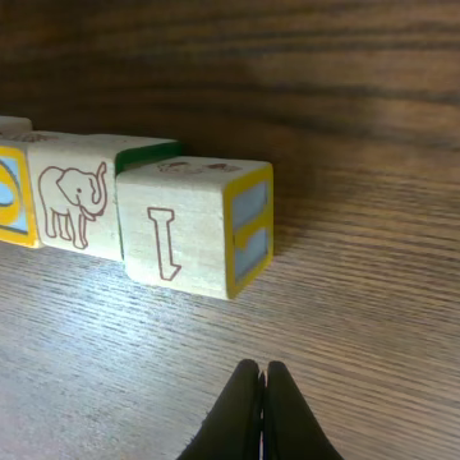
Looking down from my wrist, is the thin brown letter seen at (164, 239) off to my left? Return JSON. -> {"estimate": true}
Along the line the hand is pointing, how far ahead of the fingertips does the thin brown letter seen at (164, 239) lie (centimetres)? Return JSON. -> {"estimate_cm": 2.0}
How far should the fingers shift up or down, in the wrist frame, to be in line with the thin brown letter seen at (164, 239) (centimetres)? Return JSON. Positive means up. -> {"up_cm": 2.6}
